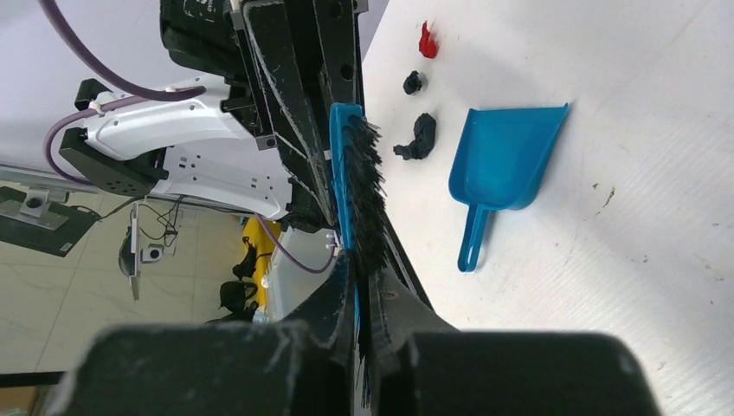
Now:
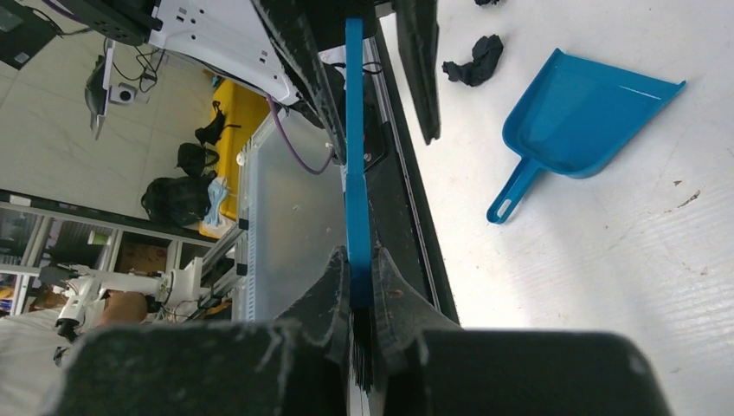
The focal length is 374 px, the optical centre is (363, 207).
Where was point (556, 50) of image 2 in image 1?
[471, 110]
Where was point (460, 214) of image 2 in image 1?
[441, 273]
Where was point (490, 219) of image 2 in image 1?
[462, 268]
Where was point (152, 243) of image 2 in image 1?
hidden
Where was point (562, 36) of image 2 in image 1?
[473, 99]
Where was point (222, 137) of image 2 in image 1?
[256, 268]
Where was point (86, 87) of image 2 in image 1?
[119, 256]
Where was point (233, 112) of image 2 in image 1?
[262, 242]
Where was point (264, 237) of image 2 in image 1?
hidden
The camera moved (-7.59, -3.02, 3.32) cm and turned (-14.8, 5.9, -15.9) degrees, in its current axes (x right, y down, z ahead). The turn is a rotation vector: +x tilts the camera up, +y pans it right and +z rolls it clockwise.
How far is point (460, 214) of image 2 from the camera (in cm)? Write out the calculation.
Match in image 1: (441, 273)
Lens distortion: small
With the camera's turn undone = (441, 273) rotated by (14.8, -5.9, 15.9) degrees = (394, 190)
Disparity in x = 394 - 460 = -66 px
Pixels from centre = 394 - 363 = 31 px
Depth = (focal length * move right - pixels from centre * move ahead) / disparity = (374 * (-7.59) - 31 * 3.32) / (-66) = (-2838.66 - 102.92) / (-66) = -2941.58 / (-66) = 44.6 cm
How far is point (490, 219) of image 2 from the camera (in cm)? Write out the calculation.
Match in image 1: (462, 268)
Lens distortion: small
With the camera's turn undone = (462, 268) rotated by (14.8, -5.9, 15.9) degrees = (414, 190)
Disparity in x = 414 - 490 = -76 px
Pixels from centre = 414 - 363 = 51 px
Depth = (focal length * move right - pixels from centre * move ahead) / disparity = (374 * (-7.59) - 51 * 3.32) / (-76) = (-2838.66 - 169.32) / (-76) = -3007.98 / (-76) = 39.6 cm
